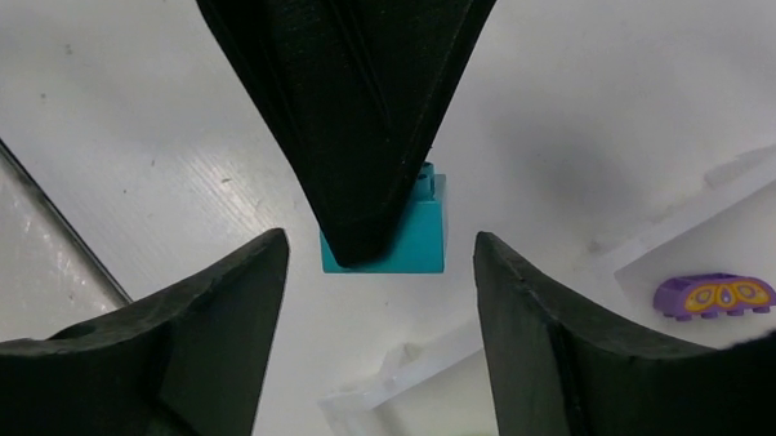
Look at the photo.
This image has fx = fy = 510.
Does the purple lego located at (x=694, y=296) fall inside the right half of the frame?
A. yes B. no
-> A.
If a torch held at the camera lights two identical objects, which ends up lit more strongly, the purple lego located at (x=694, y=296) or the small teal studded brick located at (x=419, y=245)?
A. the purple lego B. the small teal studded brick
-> B.
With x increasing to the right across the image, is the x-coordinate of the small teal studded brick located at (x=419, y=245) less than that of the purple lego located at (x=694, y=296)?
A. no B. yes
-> B.
